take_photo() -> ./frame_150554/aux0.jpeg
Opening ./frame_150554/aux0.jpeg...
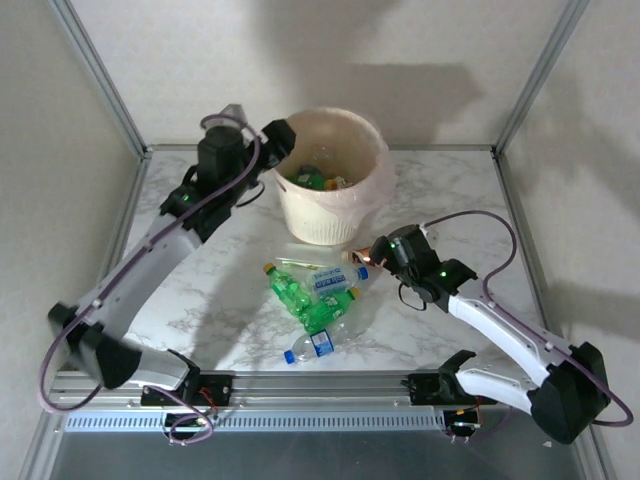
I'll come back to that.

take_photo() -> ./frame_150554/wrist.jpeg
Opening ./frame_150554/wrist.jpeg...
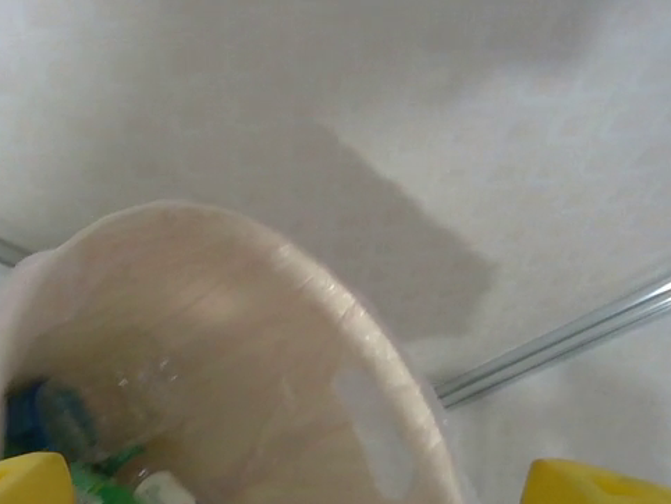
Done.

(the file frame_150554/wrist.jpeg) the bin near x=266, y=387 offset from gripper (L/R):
Left by 2.3cm.
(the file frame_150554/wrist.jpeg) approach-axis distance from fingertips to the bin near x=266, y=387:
23.7cm.
